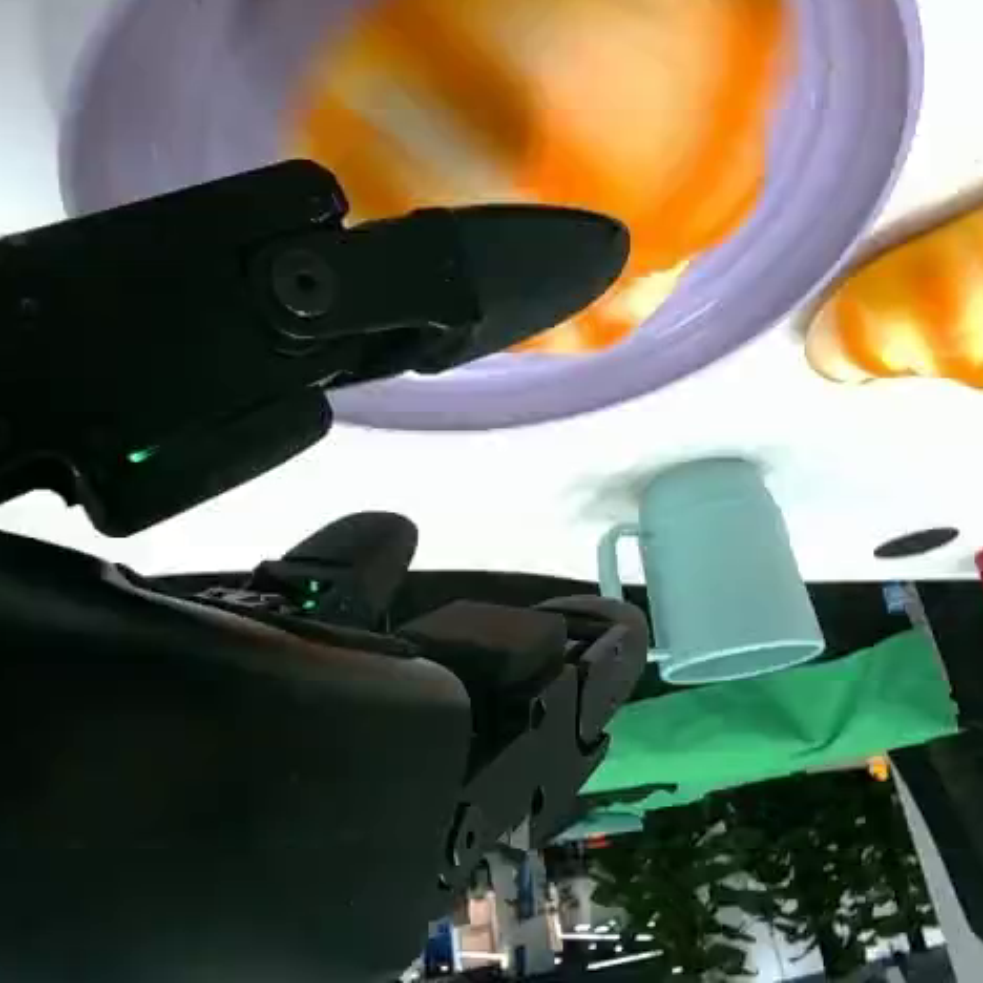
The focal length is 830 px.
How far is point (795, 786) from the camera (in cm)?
414.8
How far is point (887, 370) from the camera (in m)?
0.280
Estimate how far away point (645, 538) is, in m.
0.414
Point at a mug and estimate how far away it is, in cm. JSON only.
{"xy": [731, 614], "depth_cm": 37.1}
